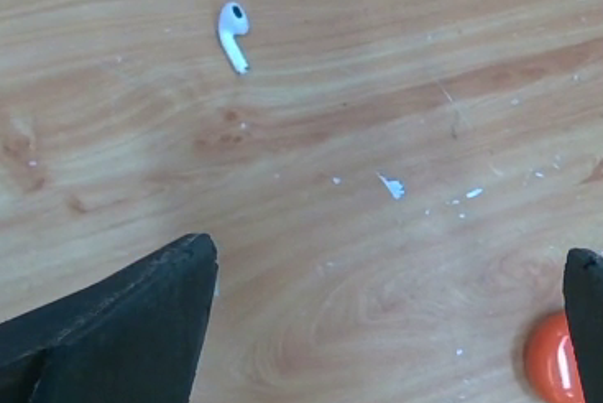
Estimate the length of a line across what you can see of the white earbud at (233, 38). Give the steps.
Physical span ≈ 3.2 cm
Edge pixels: (233, 2), (233, 69)
Span in the image = 69 − 2 = 67 px
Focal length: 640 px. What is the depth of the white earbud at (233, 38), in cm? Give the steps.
Depth = focal length × physical span ÷ span in the image = 640 × 3.2 ÷ 67 = 30.6 cm
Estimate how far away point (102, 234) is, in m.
0.28
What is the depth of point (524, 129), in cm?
33.8
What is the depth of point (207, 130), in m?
0.30
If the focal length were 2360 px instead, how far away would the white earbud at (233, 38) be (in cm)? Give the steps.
Depth = focal length × physical span ÷ span in the image = 2360 × 3.2 ÷ 67 = 112.7 cm
